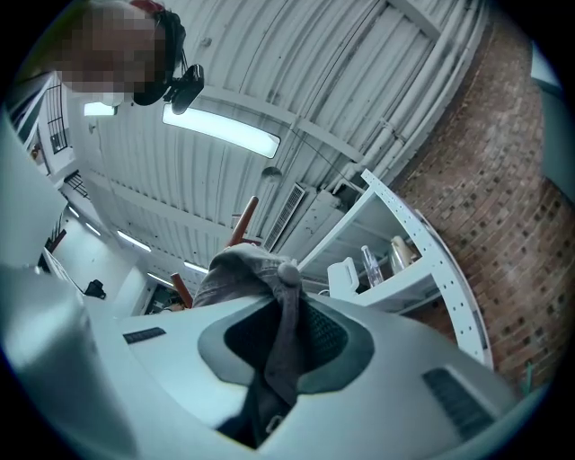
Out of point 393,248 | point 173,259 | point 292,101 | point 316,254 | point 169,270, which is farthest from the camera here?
point 169,270

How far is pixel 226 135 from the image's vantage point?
3.174 ft

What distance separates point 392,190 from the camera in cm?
114.3

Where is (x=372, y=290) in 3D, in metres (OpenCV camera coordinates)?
(0.299, 0.226, 0.408)

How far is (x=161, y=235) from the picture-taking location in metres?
2.645

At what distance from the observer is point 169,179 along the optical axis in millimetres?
1651

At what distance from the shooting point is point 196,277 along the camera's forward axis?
155.25 inches

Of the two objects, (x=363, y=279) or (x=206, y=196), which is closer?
(x=363, y=279)

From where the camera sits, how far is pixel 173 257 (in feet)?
10.427

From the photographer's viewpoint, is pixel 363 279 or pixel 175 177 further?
pixel 175 177

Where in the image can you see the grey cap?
(237, 274)

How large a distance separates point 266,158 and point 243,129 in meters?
0.541

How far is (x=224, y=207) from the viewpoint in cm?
200.9

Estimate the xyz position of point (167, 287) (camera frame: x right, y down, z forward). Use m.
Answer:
(-4.773, 2.437, 4.060)

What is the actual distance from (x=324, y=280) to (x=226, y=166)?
1747 mm

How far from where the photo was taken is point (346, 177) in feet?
4.130

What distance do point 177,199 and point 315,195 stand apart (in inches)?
88.15

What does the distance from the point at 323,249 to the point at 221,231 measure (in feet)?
6.406
